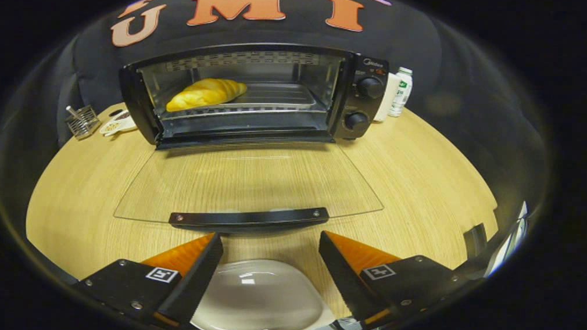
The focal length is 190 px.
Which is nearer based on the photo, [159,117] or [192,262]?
[192,262]

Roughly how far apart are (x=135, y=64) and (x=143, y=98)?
0.212 feet

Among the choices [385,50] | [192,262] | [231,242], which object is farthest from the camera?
[385,50]

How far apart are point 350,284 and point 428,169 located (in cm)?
37.8

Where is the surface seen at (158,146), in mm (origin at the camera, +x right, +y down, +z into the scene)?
(-219, -39, 255)

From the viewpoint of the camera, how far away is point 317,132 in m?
0.312

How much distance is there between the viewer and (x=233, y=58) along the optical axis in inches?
8.01

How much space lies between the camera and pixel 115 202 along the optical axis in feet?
0.578

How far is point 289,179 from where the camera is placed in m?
0.263

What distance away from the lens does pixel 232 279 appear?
134 mm

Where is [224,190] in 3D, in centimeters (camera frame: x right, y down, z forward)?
(-8.8, 3.8, 23.1)

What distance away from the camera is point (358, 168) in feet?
1.002

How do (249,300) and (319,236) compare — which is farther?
(319,236)

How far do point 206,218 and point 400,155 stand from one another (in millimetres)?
381

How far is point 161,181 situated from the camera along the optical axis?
8.85 inches

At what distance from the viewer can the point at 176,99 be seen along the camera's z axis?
0.714ft

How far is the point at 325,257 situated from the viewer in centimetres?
13.2

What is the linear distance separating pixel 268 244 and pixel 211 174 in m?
0.139

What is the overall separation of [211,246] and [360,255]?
10.2cm

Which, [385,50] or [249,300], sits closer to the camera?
[249,300]

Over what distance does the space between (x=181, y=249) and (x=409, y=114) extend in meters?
0.811

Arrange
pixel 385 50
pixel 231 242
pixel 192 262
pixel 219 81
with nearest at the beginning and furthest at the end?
pixel 192 262 < pixel 231 242 < pixel 219 81 < pixel 385 50

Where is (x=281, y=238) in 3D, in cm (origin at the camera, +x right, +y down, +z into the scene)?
(-1.2, 9.0, 18.9)
